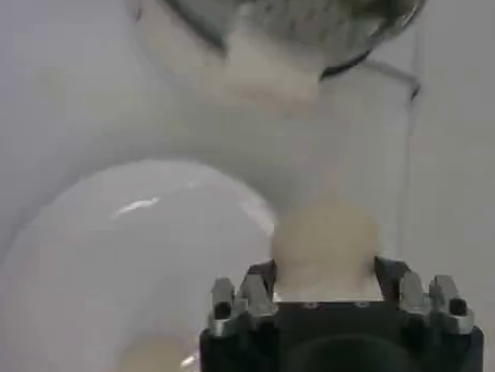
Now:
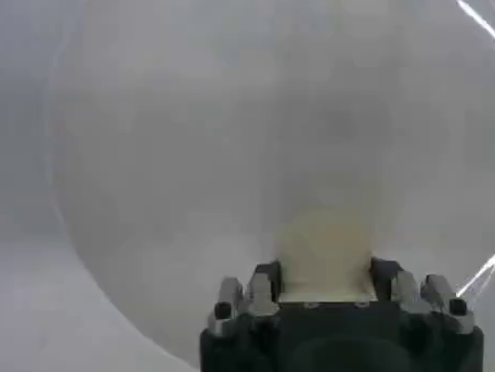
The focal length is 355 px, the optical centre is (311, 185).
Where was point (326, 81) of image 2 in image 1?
[183, 260]
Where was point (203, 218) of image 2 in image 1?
[85, 339]
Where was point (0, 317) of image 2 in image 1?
out of view
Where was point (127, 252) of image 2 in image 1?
[26, 360]
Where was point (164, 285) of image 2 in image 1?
out of view
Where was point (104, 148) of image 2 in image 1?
[32, 292]
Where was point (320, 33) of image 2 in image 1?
[184, 233]
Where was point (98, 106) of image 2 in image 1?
[35, 268]
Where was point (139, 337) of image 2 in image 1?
out of view
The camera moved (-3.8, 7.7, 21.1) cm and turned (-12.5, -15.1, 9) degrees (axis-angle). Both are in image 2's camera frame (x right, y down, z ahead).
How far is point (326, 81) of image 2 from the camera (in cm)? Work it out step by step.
Match in image 1: (183, 260)
Lens distortion: small
With the camera's turn undone = (183, 260) rotated by (12.5, 15.1, -9) degrees = (290, 190)
Shift in y = 190 - 81 = 109 px
Pixels from centre = 190 - 185 = 5 px
Depth = (focal length × move down - pixels from centre × move ahead) / shift = (355 × 7.7 - 5 × 21.1) / 109 = (2733.5 - 105.5) / 109 = 2628 / 109 = 24.1 cm
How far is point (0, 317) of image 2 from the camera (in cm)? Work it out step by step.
Match in image 1: out of view, so can't triangulate
Depth by eye ≈ 20.6 cm
